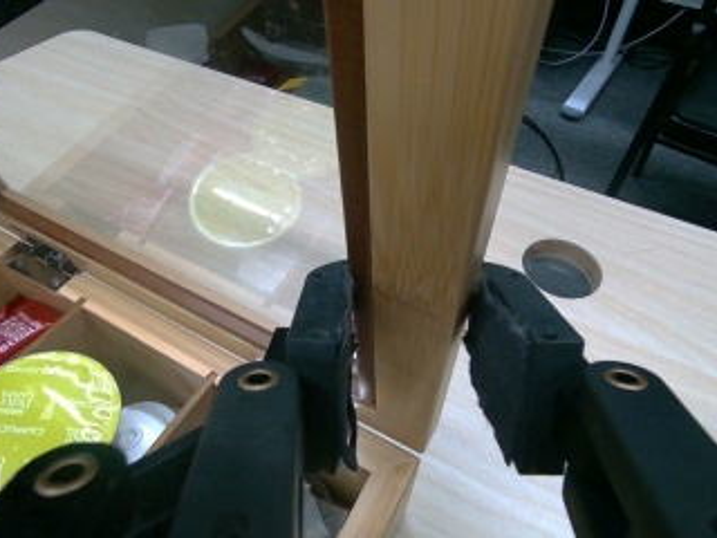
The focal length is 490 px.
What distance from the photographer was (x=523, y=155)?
1.385 m

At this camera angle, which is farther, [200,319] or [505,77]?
[200,319]

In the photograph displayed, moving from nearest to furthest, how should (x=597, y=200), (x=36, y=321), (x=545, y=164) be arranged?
(x=36, y=321)
(x=597, y=200)
(x=545, y=164)

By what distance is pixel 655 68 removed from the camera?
170.5cm

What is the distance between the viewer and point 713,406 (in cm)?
24.9

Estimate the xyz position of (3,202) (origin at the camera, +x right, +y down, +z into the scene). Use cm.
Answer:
(-16.0, -3.0, 22.1)

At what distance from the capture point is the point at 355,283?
95mm

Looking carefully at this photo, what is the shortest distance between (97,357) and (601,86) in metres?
1.747

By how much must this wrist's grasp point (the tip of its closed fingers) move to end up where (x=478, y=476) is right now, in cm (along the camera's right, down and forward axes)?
(4.5, 9.1, 11.6)

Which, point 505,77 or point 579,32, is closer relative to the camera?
point 505,77

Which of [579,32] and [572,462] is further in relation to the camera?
[579,32]

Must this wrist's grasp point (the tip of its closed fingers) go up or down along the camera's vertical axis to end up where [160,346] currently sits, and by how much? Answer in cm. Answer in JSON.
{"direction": "down", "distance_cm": 2.3}

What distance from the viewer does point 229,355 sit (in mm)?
185

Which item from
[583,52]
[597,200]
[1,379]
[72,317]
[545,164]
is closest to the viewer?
[1,379]

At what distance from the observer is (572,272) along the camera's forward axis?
0.316 m

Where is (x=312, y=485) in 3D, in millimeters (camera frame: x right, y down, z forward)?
(-16, 76, 171)

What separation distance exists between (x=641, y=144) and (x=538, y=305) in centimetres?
100.7

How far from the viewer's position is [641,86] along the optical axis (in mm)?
1623

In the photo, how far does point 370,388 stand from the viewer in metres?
0.136

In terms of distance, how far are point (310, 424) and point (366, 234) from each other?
0.033 m

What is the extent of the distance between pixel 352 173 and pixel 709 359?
11.01 inches

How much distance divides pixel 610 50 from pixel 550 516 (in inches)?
70.83

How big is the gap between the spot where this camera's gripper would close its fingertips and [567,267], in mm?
243

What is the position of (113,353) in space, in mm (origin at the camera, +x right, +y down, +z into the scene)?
(-106, 37, 213)

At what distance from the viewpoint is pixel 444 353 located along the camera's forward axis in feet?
0.321

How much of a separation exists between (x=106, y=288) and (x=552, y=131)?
148.8 centimetres

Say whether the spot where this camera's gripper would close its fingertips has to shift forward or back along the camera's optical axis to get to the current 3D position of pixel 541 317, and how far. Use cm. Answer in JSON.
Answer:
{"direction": "back", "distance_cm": 3.3}
